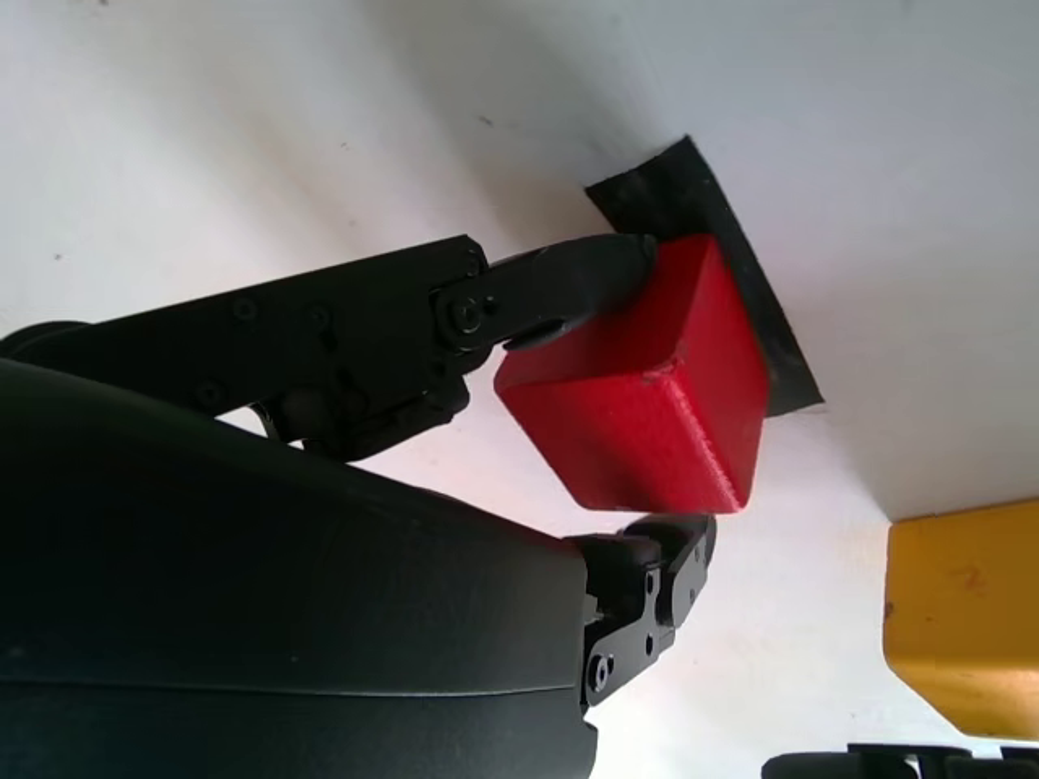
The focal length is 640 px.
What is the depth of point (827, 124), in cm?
12.5
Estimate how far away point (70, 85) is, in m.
0.19
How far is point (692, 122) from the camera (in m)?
0.14
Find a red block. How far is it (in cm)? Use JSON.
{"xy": [640, 406], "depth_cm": 12.9}
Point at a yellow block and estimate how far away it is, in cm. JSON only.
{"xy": [961, 609], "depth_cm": 16.6}
